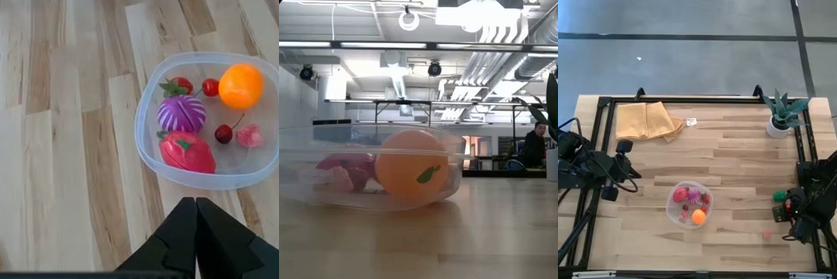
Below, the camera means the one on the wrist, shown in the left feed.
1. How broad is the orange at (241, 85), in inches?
~2.1 in
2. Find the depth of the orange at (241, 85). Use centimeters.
~35.5 cm
